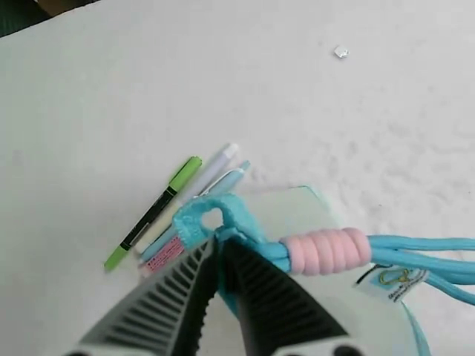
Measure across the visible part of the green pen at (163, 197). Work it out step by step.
Physical size ~ 13.3 cm
Opposite edges: (104, 268), (198, 158)
Size in pixels = sqrt((198 - 104)**2 + (268 - 158)**2) = 145 px
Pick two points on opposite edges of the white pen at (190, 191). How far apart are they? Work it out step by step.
Physical size ~ 13.5 cm
Opposite edges: (136, 250), (235, 144)
Size in pixels = sqrt((235 - 136)**2 + (250 - 144)**2) = 145 px
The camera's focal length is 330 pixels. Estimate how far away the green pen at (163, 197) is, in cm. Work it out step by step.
Distance = focal length * physical size / size in pixels = 330 * 13.3 / 145 = 30.3 cm
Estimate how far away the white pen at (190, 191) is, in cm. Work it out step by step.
Distance = focal length * physical size / size in pixels = 330 * 13.5 / 145 = 30.7 cm
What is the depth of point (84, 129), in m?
0.35
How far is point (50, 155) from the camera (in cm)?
35.1
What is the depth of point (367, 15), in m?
0.33
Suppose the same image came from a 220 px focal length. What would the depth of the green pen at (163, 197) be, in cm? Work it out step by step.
Distance = focal length * physical size / size in pixels = 220 * 13.3 / 145 = 20.2 cm
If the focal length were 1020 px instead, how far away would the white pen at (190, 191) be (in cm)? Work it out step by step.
Distance = focal length * physical size / size in pixels = 1020 * 13.5 / 145 = 95.0 cm
